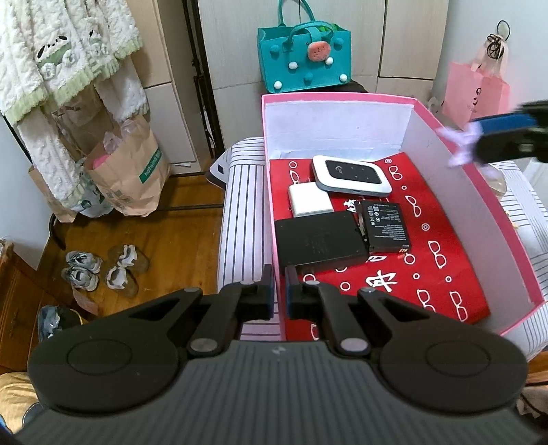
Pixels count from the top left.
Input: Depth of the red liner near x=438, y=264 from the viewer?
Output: 0.226m
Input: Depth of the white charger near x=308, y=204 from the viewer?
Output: 0.278m
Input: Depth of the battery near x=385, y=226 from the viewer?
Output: 0.258m
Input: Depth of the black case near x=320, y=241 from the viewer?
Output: 0.252m
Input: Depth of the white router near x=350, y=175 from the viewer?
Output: 0.300m
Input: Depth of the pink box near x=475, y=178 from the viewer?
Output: 0.198m
